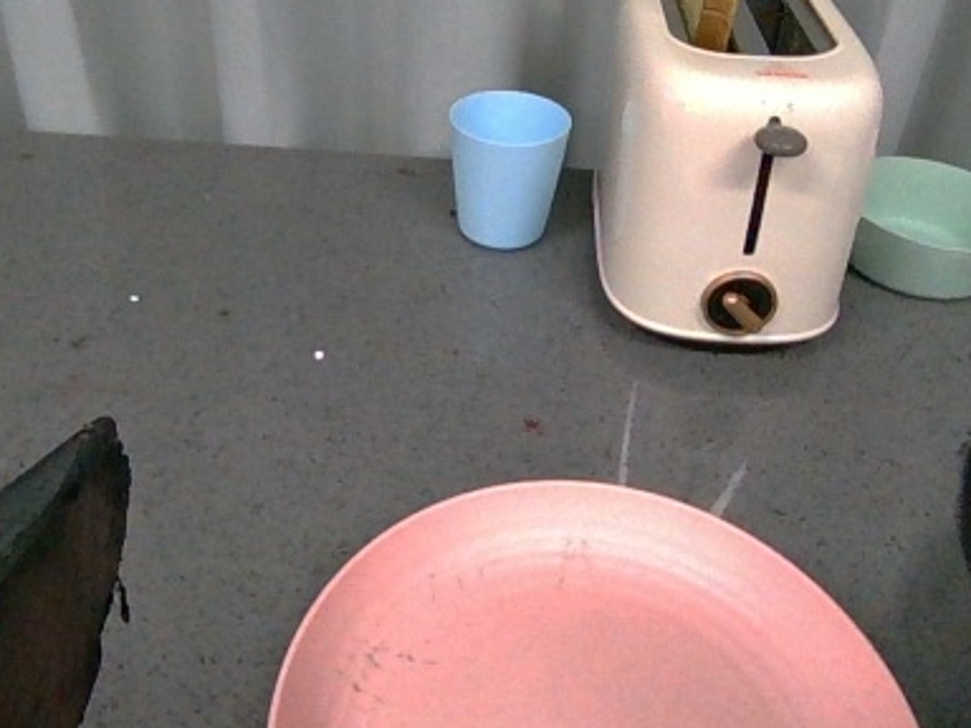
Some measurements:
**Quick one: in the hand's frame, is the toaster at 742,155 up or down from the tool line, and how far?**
It's 14.2 centimeters down in the gripper's frame.

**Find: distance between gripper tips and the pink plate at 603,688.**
Looks like 33.3 centimeters.

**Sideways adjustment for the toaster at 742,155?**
Best guess: 13.6 centimeters to the right.

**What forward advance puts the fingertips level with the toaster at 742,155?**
Approximately 37.6 centimeters.

